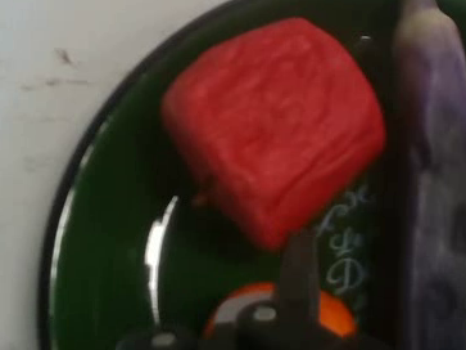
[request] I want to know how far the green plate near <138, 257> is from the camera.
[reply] The green plate near <138, 257> sits about 275 mm away.
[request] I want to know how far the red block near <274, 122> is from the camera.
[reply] The red block near <274, 122> sits about 242 mm away.
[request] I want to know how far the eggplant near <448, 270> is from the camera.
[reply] The eggplant near <448, 270> sits about 258 mm away.
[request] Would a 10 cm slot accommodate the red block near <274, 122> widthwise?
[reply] yes
